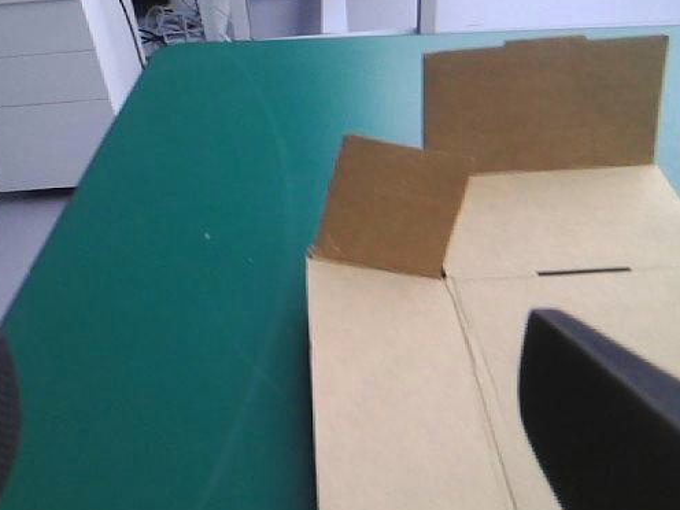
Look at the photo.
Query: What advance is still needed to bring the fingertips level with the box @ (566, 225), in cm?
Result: The box @ (566, 225) is 34.2 cm ahead.
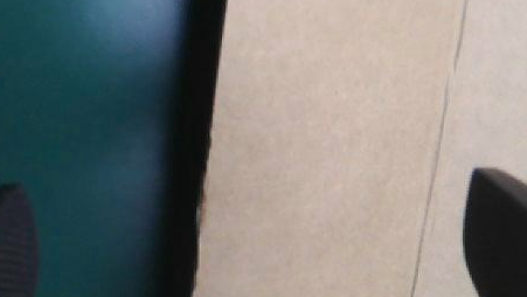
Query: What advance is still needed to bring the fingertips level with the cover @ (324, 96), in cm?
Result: The cover @ (324, 96) is 9.0 cm ahead.
